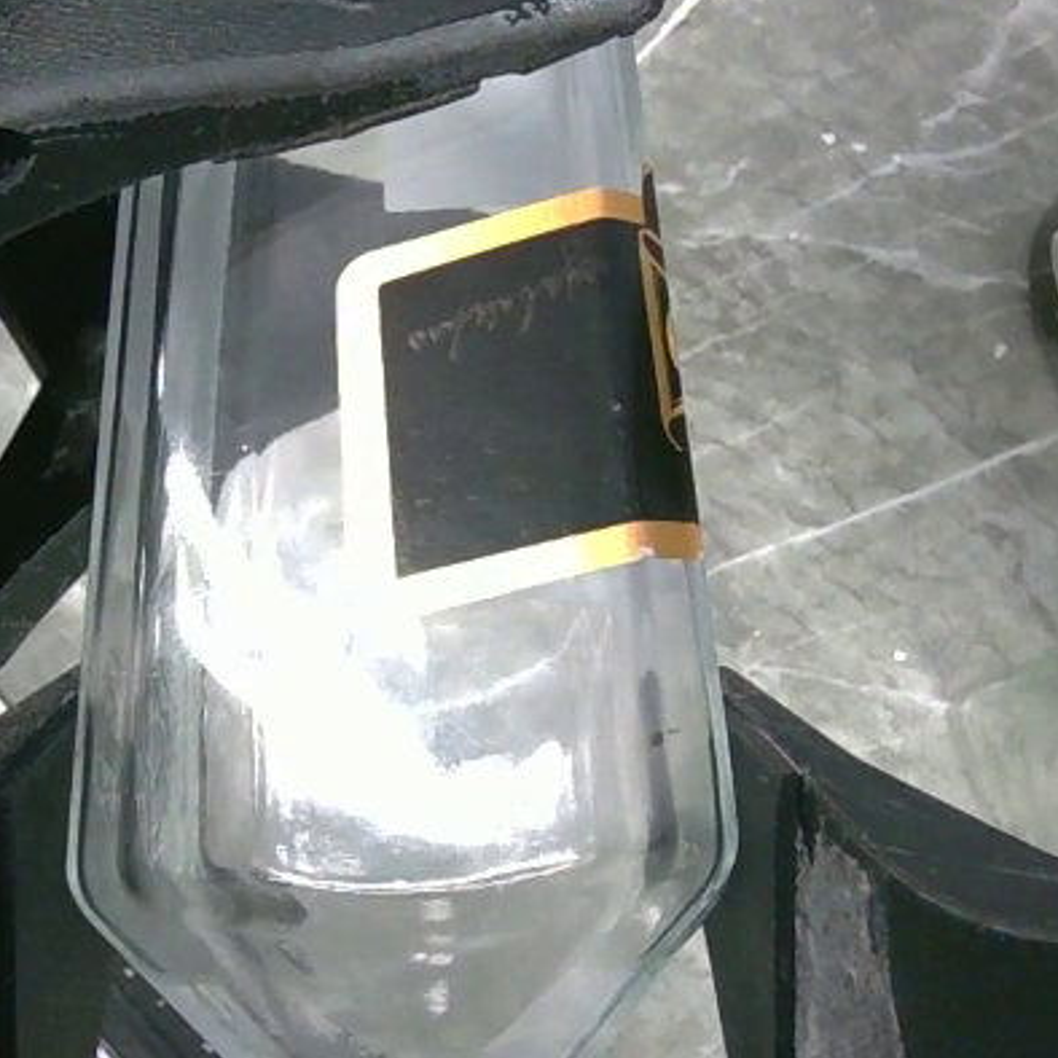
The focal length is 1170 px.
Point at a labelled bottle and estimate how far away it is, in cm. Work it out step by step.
Location: (409, 825)
Edges: (84, 674), (704, 597)
Apparent size = sqrt((704 - 84)^2 + (674 - 597)^2) = 625 px
True size ≈ 6.3 cm
Distance from the camera = focal length * true size / apparent size = 1170 * 6.3 / 625 = 11.8 cm
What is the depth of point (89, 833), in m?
0.110
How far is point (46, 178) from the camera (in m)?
0.118
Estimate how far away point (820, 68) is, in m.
0.404
